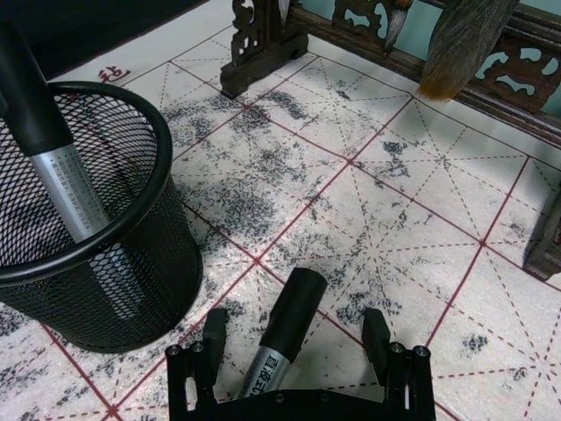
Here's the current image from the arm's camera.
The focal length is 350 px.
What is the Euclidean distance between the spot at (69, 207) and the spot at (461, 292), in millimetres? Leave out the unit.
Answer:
200
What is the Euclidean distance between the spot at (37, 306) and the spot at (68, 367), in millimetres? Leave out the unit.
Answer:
64
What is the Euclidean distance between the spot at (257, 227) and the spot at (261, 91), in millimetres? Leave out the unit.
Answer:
135
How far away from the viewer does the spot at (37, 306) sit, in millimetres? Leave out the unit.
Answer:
120
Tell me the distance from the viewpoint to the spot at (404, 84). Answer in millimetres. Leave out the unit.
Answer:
298
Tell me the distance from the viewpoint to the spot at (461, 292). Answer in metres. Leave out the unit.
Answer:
0.192
